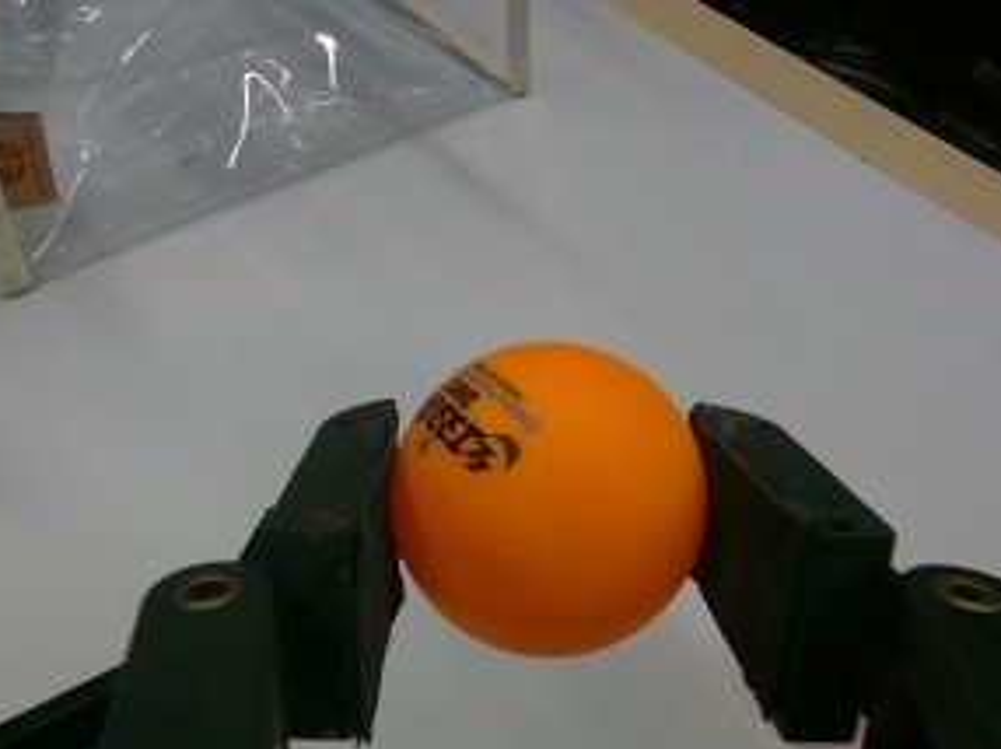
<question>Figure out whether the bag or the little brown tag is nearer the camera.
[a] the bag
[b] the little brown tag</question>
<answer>b</answer>
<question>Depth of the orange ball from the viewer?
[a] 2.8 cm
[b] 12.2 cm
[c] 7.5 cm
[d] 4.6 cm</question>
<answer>c</answer>
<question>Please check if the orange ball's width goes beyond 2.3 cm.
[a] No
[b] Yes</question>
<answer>b</answer>
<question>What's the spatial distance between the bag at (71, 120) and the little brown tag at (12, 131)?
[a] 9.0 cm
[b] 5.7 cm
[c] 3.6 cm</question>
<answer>a</answer>
